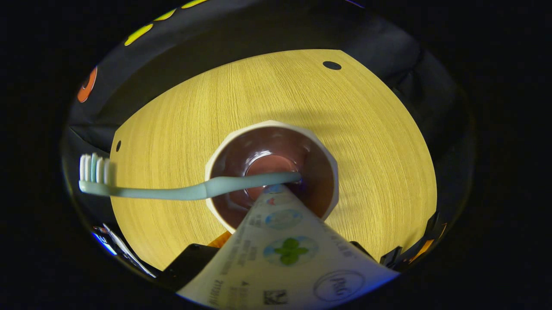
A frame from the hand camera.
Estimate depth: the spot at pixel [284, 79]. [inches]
10.4 in
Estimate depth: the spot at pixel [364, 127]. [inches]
8.7 in
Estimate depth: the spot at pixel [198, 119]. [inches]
10.1 in
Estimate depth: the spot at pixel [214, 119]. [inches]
9.9 in
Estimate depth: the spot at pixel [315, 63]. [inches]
10.9 in
